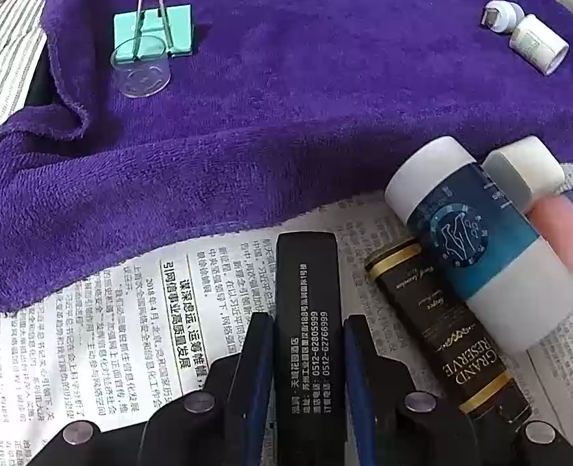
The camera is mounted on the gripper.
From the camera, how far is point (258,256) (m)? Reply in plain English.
Around 0.141 m.
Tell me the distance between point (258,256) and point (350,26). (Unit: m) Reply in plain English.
approx 0.150 m
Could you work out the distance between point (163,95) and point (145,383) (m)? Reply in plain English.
Roughly 0.125 m.
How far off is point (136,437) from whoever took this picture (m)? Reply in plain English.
Point (136,437) sits about 0.073 m away.
